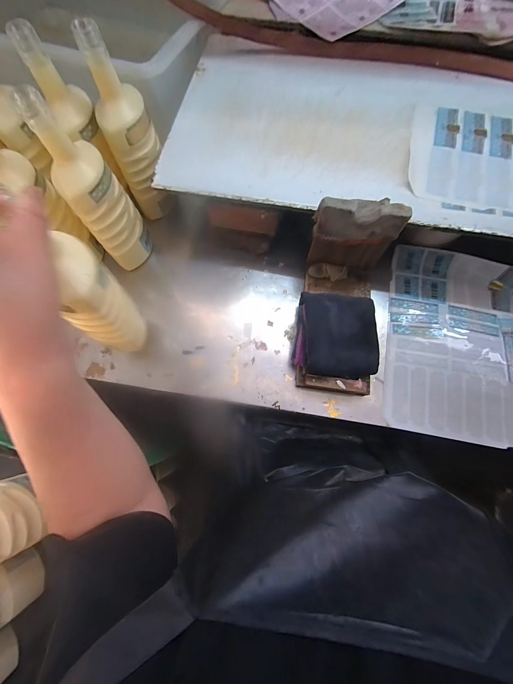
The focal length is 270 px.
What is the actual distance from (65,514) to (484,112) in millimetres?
792

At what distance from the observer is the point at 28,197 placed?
203 mm

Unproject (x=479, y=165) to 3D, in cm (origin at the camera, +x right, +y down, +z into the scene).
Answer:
(33.9, -26.7, 40.7)

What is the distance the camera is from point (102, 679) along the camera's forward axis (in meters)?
0.159

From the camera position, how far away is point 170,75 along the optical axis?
19.23 inches

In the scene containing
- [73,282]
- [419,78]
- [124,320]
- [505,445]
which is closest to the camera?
[73,282]

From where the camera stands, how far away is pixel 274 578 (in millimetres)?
203

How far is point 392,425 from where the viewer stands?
1.395 feet

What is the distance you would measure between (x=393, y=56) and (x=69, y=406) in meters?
0.748

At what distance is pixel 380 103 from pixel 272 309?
1.283 feet

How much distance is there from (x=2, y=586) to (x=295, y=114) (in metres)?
0.780

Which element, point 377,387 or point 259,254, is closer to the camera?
point 377,387

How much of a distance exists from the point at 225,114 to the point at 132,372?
1.557 feet

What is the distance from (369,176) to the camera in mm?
411

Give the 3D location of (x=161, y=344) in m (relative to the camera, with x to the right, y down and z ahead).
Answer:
(-0.165, 0.005, 0.468)

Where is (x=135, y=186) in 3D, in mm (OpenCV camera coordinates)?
(-206, -266, 457)

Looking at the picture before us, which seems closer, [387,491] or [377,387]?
[387,491]

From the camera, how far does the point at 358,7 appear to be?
1.666 ft

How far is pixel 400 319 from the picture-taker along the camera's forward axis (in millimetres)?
473

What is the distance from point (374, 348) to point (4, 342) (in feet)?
1.359

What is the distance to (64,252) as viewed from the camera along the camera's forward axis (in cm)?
25.9

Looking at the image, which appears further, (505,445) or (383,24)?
(383,24)

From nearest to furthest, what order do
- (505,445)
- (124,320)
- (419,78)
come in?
(124,320)
(505,445)
(419,78)
